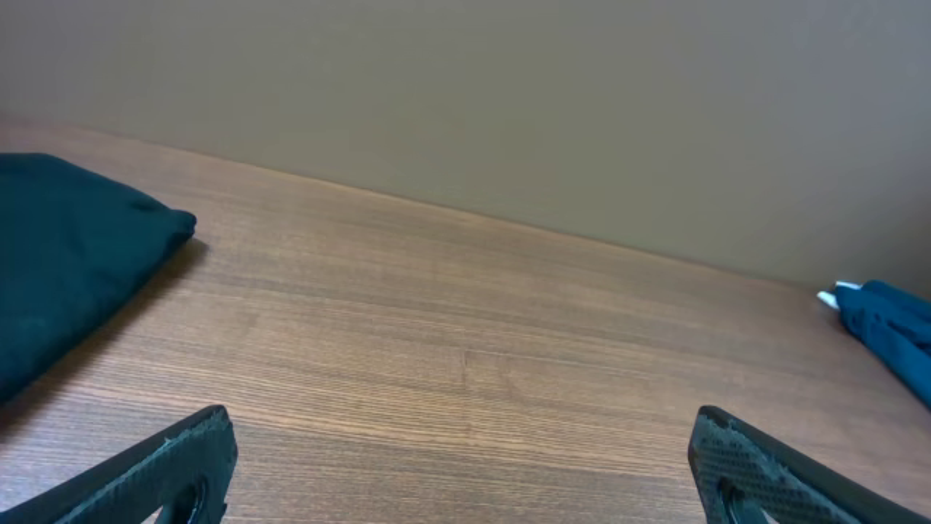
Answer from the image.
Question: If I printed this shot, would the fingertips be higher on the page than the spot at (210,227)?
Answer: No.

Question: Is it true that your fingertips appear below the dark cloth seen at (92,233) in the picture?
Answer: Yes.

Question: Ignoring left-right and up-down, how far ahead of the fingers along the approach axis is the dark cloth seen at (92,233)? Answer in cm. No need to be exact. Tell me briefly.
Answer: Estimated 23 centimeters.

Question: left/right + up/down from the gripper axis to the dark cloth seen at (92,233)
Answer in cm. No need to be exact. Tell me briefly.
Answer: The gripper should go 26 centimeters left and 5 centimeters down.

